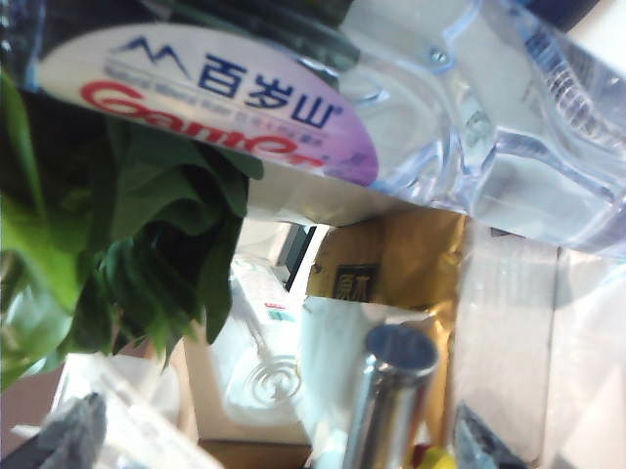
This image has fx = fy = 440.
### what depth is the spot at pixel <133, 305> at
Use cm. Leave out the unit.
15.2

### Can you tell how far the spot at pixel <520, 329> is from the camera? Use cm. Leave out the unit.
18.4

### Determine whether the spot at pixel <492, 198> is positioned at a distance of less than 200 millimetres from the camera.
Yep.

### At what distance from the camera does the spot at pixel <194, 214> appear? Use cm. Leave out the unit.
12.2

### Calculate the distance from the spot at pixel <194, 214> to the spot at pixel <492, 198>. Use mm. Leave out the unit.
88

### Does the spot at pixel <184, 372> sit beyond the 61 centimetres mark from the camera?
Nope.

